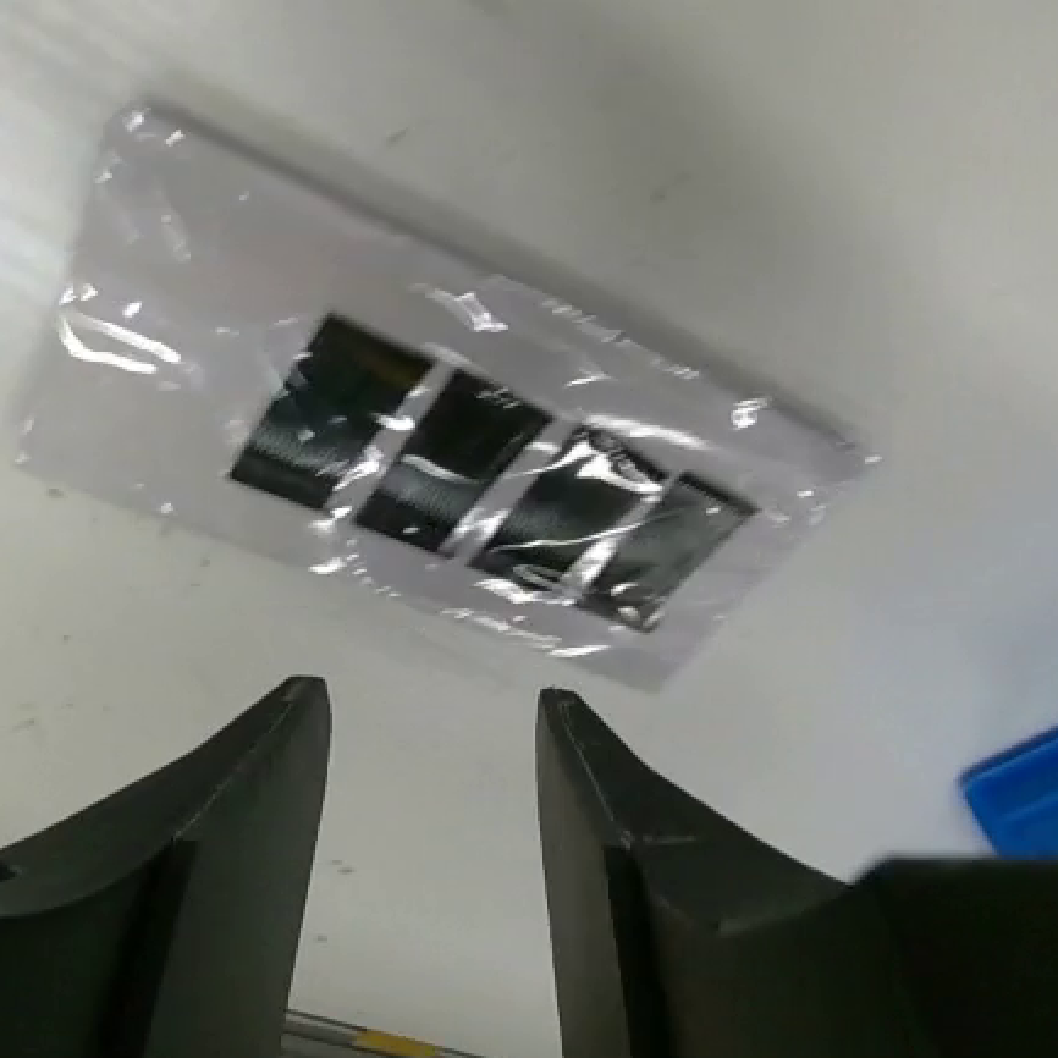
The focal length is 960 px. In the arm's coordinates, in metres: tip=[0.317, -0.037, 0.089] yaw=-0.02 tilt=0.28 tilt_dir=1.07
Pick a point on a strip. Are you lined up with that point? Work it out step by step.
Strip: at (465, 465)
Going straight down, the gripper lands at: (394, 469)
Gap right in the image ≈ 0.016 m
Gap up in the image ≈ 0.000 m
Image right, in the arm's axes = (cos(yaw), sin(yaw)) = (cos(-0.02), sin(-0.02)) = (1.000, -0.020)
Image up, in the arm's axes = (-sin(yaw), cos(yaw)) = (0.020, 1.000)
Move = gap right × image right + gap up × image up = 0.016 × (1.000, -0.020) + 0.000 × (0.020, 1.000) = (0.016, 0.000) m
Goal = tip + move = (0.317, -0.037) + (0.016, 0.000) = (0.333, -0.037) m
Distance to move = √(0.016² + 0.000²) = 0.016 m
Lined up (within 0.02 m)? 0.016 < 0.02, so yes
